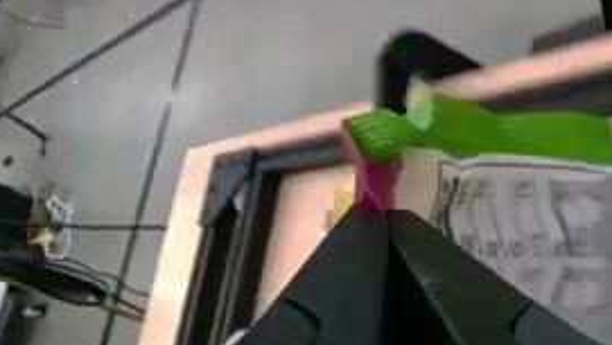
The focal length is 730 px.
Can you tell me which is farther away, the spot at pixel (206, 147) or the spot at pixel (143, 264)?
the spot at pixel (143, 264)

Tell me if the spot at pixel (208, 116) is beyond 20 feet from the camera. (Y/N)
N

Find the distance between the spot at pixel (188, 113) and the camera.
9.5 feet

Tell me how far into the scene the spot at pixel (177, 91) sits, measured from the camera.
10.0 feet

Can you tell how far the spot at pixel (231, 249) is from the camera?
1.9 feet

